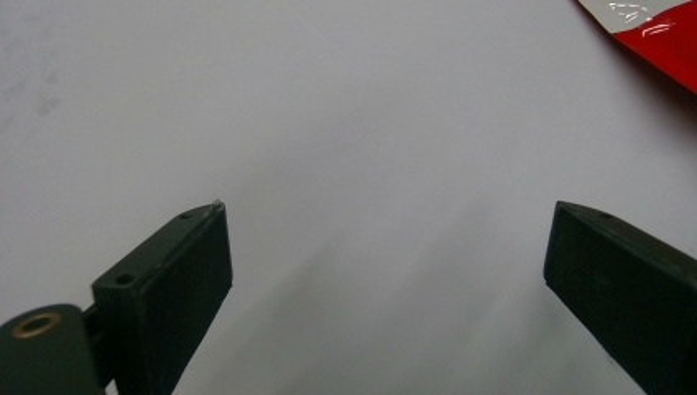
**Question:** Is the camera more than 7 cm away from the red pouch located at <656, 32>? Yes or no?
**Answer:** Yes

**Question:** What's the z-distance of pixel <262, 68> from the camera?
**Answer:** Maybe 18.1 cm.

**Question:** Can you estimate how far the red pouch located at <656, 32> is from pixel <554, 308>?
**Answer:** Best guess: 12.5 cm.

**Question:** does pixel <554, 308> sit closer to the lens than pixel <247, 66> does
Yes or no?
**Answer:** Yes

**Question:** what is distance of pixel <148, 148> to the camera
**Answer:** Depth: 16.6 cm.

**Question:** Pixel <543, 241> vs pixel <87, 50>, which is nearer the lens?
**Answer:** Should be pixel <543, 241>.

**Question:** Distance of pixel <546, 280> from the lens?
**Answer:** The depth is 11.1 cm.

